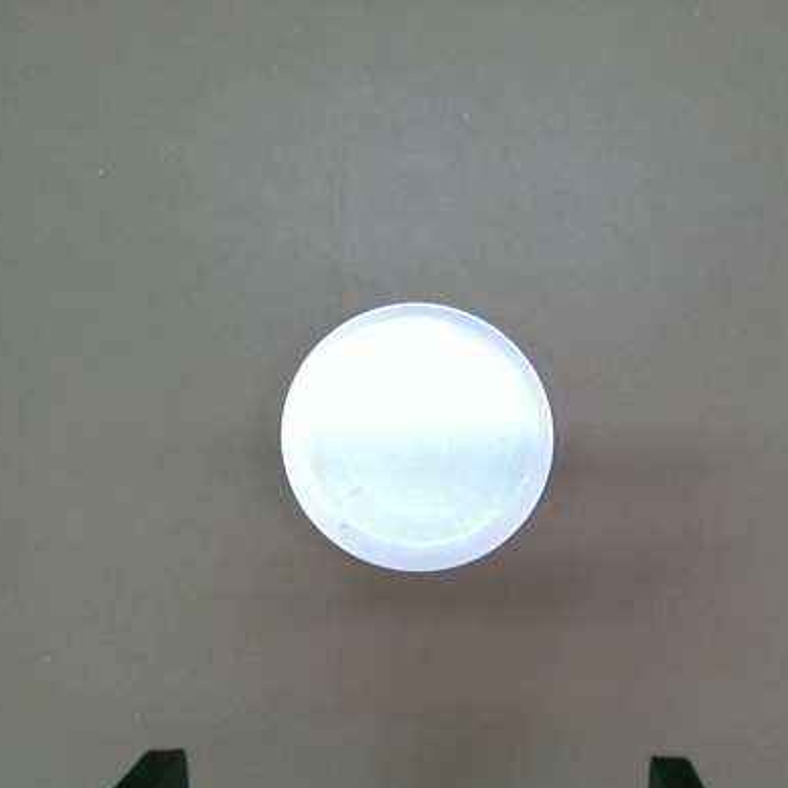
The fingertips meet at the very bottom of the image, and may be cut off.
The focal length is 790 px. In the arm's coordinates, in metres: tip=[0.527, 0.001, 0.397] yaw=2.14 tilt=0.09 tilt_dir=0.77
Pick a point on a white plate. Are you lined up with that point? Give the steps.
White plate: at (416, 436)
Spot straight below the gripper: (446, 462)
Offset right in the picture ≈ -0.021 m
Offset up in the picture ≈ 0.018 m
Picture right, in the arm's axes = (cos(yaw), sin(yaw)) = (cos(2.14), sin(2.14)) = (-0.539, 0.842)
Picture up, in the arm's axes = (-sin(yaw), cos(yaw)) = (-0.842, -0.539)
Move = offset right · picture right + offset up · picture up = -0.021 · (-0.539, 0.842) + 0.018 · (-0.842, -0.539) = (-0.004, -0.027) m
Target = tip + move = (0.527, 0.001) + (-0.004, -0.027) = (0.523, -0.026) m
Length of the move = √((-0.004)² + (-0.027)²) = 0.027 m
Lined up (within 0.02 m)? 0.027 ≥ 0.02, so no
